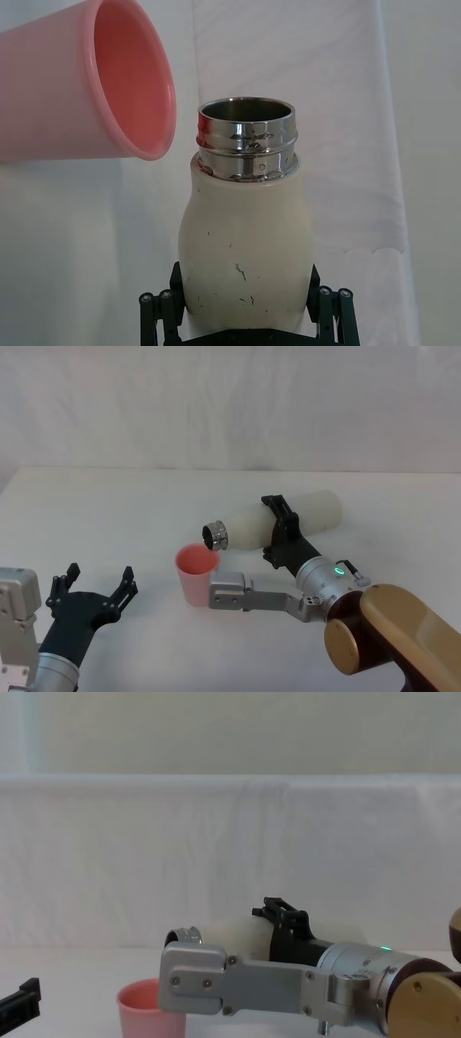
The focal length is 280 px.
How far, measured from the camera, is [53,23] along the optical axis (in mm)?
91

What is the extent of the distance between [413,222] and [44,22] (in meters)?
0.536

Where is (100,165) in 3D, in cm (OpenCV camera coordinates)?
(-9.9, -0.9, 21.2)

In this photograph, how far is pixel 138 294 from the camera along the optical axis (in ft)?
0.804

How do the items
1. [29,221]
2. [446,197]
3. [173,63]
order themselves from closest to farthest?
1. [29,221]
2. [173,63]
3. [446,197]

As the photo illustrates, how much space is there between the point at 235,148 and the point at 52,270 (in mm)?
134

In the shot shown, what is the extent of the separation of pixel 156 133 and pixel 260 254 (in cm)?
7.5

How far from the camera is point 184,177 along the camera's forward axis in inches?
14.91

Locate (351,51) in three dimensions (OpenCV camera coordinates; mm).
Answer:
(171, -182, 407)

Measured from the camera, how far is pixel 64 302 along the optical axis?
0.167m

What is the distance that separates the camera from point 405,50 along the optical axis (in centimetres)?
46.9

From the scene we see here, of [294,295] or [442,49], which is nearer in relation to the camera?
[294,295]

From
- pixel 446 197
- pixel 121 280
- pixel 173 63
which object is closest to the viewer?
pixel 121 280

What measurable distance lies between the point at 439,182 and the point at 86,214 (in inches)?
20.27

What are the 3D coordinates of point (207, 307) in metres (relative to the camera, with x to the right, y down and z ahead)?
(-0.012, 0.062, 0.135)

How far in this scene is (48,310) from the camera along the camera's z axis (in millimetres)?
156

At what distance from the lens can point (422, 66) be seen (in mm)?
464

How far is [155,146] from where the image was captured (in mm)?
129

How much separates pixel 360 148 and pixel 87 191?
35.9 centimetres

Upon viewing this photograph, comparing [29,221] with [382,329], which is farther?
[382,329]

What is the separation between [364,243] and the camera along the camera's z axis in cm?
40.6

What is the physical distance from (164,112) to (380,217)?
36.6 centimetres
